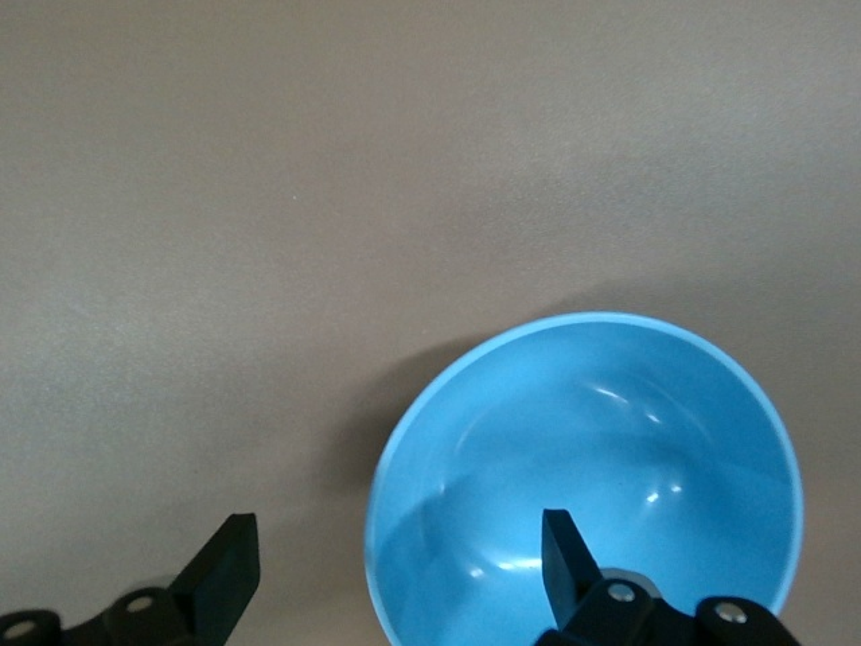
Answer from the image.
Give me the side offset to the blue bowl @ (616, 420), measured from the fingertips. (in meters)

It's 0.077m right.

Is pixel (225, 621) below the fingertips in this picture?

Yes.

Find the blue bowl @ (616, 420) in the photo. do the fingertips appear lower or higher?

In the photo, the fingertips appear lower than the blue bowl @ (616, 420).

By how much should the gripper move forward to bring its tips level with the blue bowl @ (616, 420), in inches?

Something like 1.1in.

